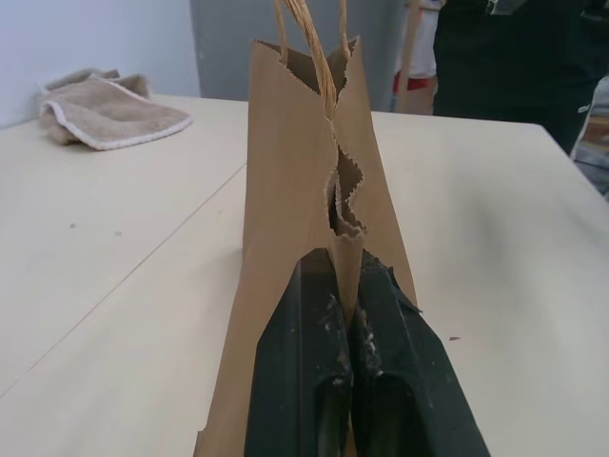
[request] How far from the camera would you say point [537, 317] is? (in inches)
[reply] Close to 9.2 inches.
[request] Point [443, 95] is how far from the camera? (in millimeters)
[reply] Roughly 866 millimeters.
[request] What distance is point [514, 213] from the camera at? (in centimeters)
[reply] Depth: 34.7 centimeters.
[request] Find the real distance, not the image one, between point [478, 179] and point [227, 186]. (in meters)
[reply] They're about 0.268 meters apart.
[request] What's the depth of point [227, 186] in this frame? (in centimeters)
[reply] Roughly 38.4 centimeters from the viewpoint.
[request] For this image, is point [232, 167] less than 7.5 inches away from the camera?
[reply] no
